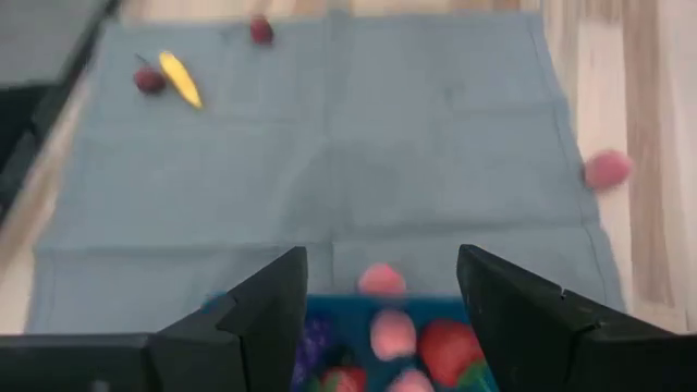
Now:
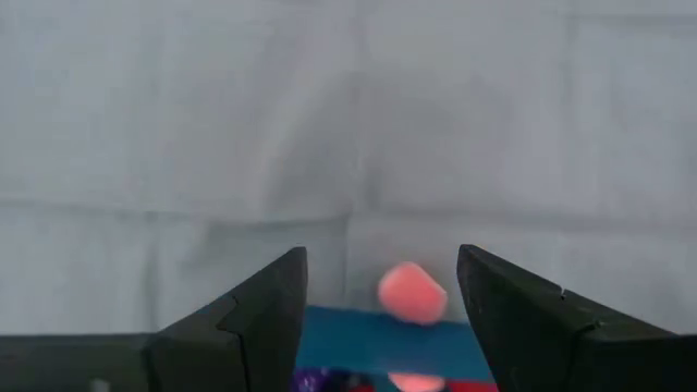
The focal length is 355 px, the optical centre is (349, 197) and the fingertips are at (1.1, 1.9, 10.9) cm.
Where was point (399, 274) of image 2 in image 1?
[372, 272]
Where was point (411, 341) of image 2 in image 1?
[384, 317]
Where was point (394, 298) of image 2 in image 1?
[370, 289]
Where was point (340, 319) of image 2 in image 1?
[333, 303]
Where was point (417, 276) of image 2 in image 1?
[385, 267]
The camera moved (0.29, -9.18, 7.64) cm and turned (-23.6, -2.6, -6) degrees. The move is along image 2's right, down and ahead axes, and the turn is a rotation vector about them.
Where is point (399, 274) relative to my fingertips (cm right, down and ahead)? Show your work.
Same point in image 1: (372, 272)
Lens distortion: small
With the camera's turn undone = (372, 272) rotated by (23.6, 2.6, 6) degrees = (388, 127)
Disparity in y = 127 - 274 = -147 px
Pixels from centre = 127 - 197 = -70 px
Depth = (focal length * move down - pixels from centre * move ahead) / disparity = (355 * (-9.18) - (-70) * 7.64) / (-147) = (-3258.9 - (-534.8)) / (-147) = -2724.1 / (-147) = 18.5 cm
Right of the camera = (x - centre x) * depth / focal length = (399 - 349) * 18.5 / 355 = 2.6 cm
Down from the camera = (y - centre y) * depth / focal length = (274 - 197) * 18.5 / 355 = 4.0 cm
Offset = (right, down, depth) - fingertips = (2.6, 4.0, 18.5) - (1.1, 1.9, 10.9) = (1.5, 2.1, 7.6) cm
Between the fingers? no
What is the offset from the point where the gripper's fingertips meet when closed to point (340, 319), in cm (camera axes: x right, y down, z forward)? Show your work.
Same point in image 1: (333, 303)
Lens distortion: small
With the camera's turn undone = (333, 303) rotated by (23.6, 2.6, 6) degrees = (347, 152)
Disparity in y = 152 - 319 = -167 px
Pixels from centre = 152 - 197 = -45 px
Depth = (focal length * move down - pixels from centre * move ahead) / disparity = (355 * (-9.18) - (-45) * 7.64) / (-167) = (-3258.9 - (-343.8)) / (-167) = -2915.1 / (-167) = 17.5 cm
Right of the camera = (x - centre x) * depth / focal length = (340 - 349) * 17.5 / 355 = -0.4 cm
Down from the camera = (y - centre y) * depth / focal length = (319 - 197) * 17.5 / 355 = 6.0 cm
Offset = (right, down, depth) - fingertips = (-0.4, 6.0, 17.5) - (1.1, 1.9, 10.9) = (-1.5, 4.1, 6.6) cm
Between the fingers? no
